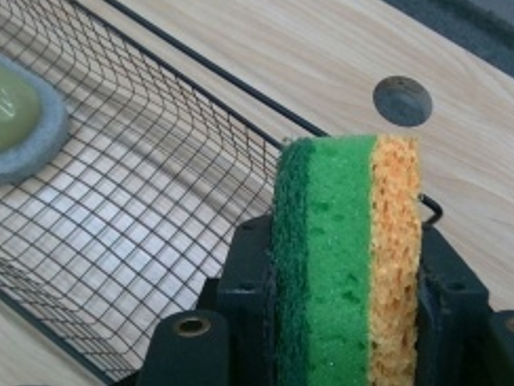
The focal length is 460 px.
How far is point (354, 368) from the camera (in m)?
0.08
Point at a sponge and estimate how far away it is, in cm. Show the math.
Pixel: (346, 218)
Edges: (278, 305), (415, 306)
Apparent span = √((415 − 278)² + (306 − 305)²) = 137 px
Actual span ≈ 2.4 cm
Distance = focal length × actual span / apparent span = 460 × 2.4 / 137 = 8.1 cm
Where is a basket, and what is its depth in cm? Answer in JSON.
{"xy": [91, 243], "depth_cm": 29.4}
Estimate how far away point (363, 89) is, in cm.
36.8
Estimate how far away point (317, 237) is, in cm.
8.1
